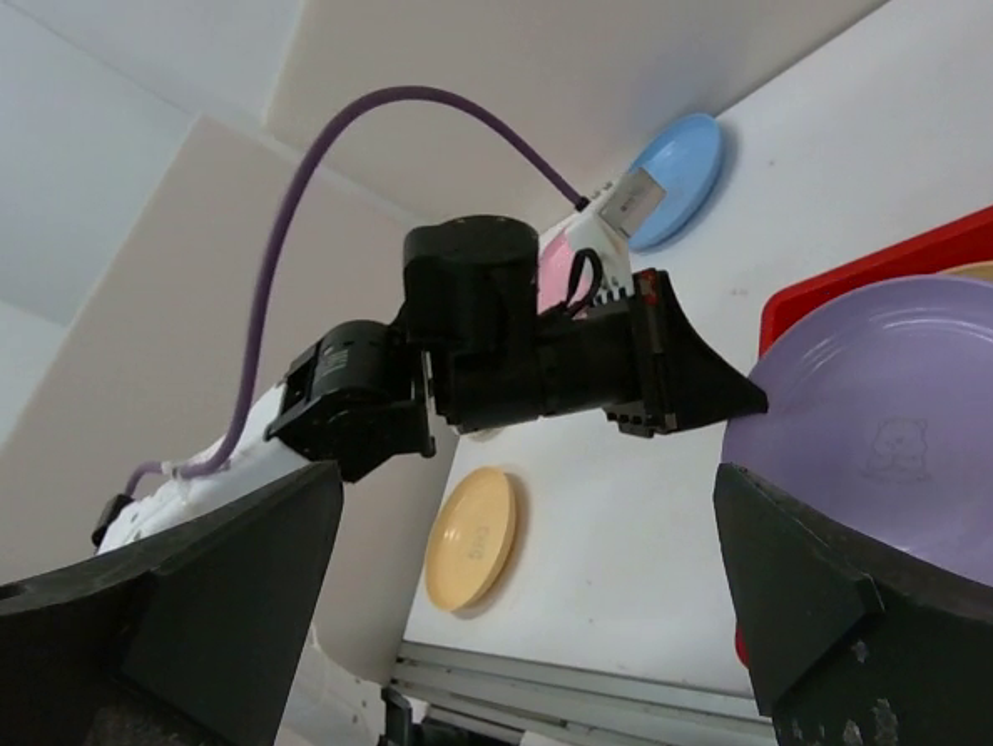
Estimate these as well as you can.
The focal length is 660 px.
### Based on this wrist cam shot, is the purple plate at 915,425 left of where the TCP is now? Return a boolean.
False

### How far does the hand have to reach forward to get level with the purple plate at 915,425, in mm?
159

